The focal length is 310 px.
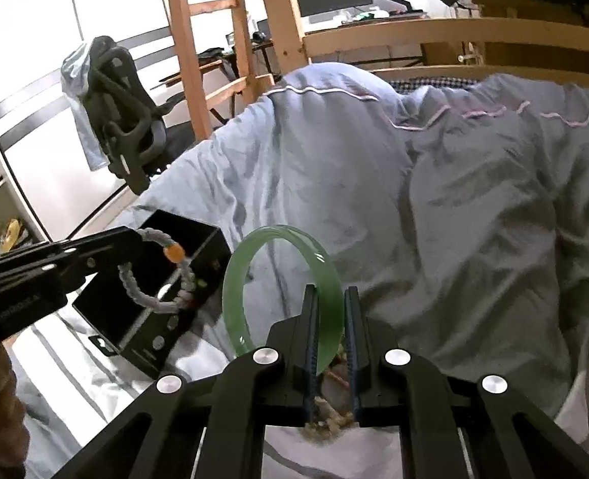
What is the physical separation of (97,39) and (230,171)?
127.7cm

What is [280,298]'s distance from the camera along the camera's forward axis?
0.319 meters

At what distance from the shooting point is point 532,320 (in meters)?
0.163

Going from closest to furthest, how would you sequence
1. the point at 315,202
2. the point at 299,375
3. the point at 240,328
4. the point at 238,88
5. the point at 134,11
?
the point at 299,375
the point at 240,328
the point at 315,202
the point at 238,88
the point at 134,11

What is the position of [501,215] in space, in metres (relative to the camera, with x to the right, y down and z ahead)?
(0.169, -0.018, 0.216)

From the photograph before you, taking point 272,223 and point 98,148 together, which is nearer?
point 272,223

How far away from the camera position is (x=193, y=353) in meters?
0.288

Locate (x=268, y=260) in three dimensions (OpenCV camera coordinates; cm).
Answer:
(-3.0, 2.4, 35.9)

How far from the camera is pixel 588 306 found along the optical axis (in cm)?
16.7

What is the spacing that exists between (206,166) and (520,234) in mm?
457

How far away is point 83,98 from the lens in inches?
43.62

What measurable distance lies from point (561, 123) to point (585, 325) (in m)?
0.406

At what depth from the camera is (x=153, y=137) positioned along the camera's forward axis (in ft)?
4.469

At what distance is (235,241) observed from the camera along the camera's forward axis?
39.5cm

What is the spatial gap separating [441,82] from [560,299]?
27.96 inches

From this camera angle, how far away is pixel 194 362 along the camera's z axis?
278 mm

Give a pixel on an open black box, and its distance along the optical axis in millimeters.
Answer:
(204,259), 324 millimeters

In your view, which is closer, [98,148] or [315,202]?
[315,202]

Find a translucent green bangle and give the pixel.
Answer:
(283, 233)
